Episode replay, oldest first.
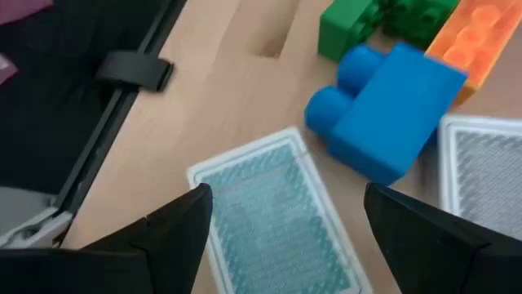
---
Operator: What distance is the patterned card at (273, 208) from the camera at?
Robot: 14.9cm.
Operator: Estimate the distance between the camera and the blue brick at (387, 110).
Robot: 12.9cm.
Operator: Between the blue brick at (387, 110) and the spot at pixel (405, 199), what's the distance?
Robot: 5.7cm.
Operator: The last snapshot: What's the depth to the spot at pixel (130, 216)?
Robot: 16.6cm.
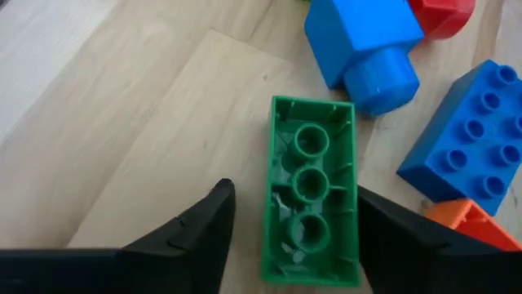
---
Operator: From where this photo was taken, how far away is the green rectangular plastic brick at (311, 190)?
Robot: 9.1cm.
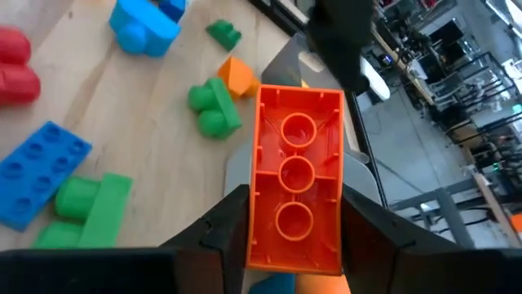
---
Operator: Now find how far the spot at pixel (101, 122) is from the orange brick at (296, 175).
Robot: 19.7cm.
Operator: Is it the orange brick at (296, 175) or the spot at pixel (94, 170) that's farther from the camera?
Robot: The spot at pixel (94, 170).
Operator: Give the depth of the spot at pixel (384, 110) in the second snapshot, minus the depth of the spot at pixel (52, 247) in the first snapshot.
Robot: -5.4cm.
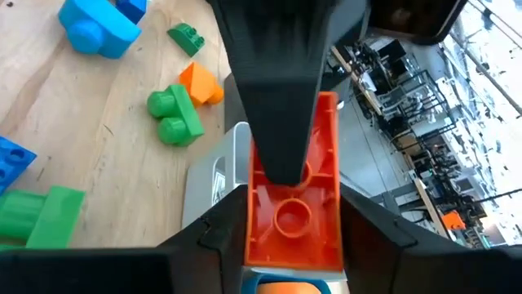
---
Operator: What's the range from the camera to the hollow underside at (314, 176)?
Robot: 9.1cm.
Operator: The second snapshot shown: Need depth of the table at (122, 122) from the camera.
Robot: 11.3cm.
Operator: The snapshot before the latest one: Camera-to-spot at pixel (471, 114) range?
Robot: 415.2cm.
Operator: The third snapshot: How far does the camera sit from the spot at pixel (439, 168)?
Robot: 437.2cm.
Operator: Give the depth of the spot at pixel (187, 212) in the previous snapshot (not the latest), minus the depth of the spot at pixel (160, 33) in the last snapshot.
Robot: -12.1cm.
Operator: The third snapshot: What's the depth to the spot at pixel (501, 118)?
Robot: 393.6cm.
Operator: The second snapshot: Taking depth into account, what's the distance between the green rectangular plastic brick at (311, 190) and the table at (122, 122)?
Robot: 8.4cm.
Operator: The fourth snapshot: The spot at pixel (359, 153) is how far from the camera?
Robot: 397.5cm.
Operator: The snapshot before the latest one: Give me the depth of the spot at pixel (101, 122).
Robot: 22.2cm.
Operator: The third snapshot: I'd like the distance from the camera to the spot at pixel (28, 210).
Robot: 15.2cm.
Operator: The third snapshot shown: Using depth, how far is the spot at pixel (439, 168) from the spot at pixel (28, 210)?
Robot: 523.6cm.
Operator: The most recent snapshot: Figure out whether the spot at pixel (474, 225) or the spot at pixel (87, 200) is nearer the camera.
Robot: The spot at pixel (87, 200).
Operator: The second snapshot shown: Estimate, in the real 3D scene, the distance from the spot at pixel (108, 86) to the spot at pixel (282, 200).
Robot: 9.2cm.
